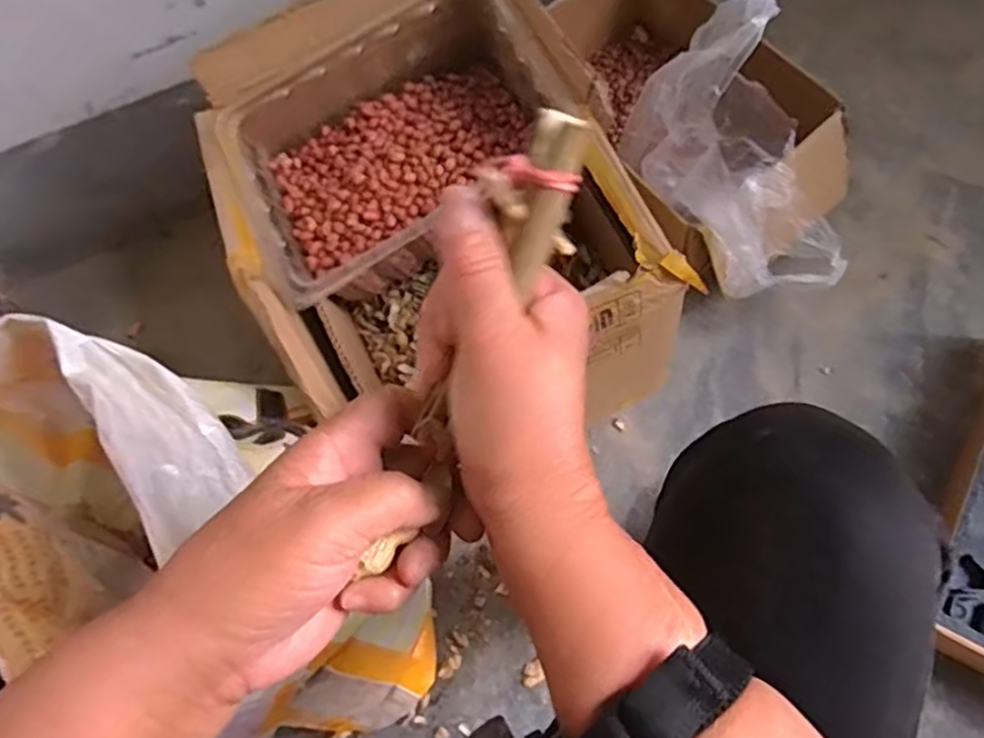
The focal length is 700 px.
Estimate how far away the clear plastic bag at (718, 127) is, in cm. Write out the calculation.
Endpoints: (726, 0), (801, 284)
True span: about 28.7 cm
Span in the image = sqrt((801 - 726)^2 + (284 - 0)^2) = 294 px
Distance = focal length * true span / span in the image = 700 * 28.7 / 294 = 68.3 cm
